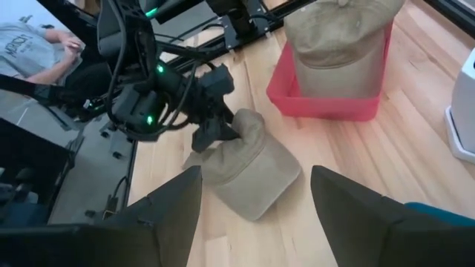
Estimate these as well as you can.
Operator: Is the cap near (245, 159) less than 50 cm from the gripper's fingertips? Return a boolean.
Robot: true
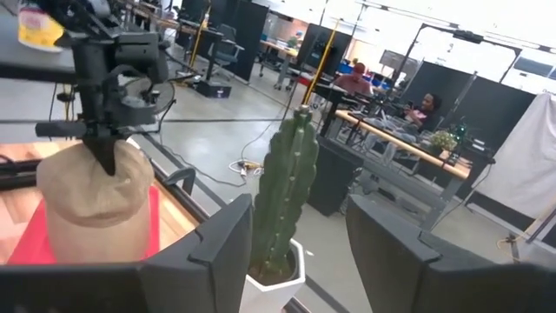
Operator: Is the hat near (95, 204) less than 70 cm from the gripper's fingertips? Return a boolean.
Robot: true
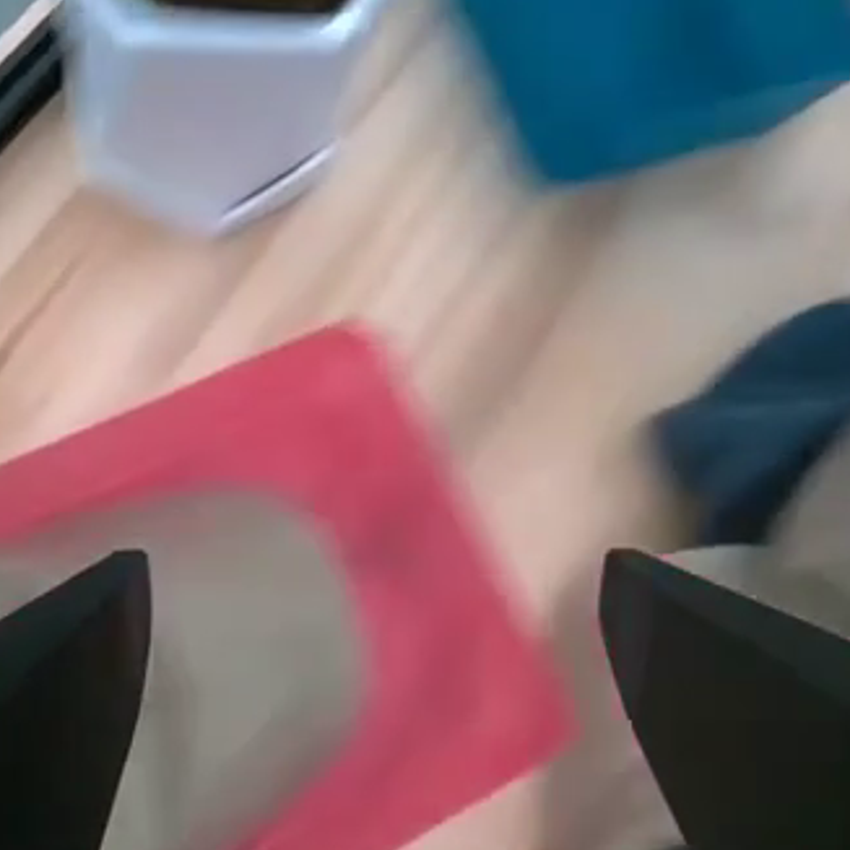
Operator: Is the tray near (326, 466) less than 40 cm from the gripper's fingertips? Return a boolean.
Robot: true
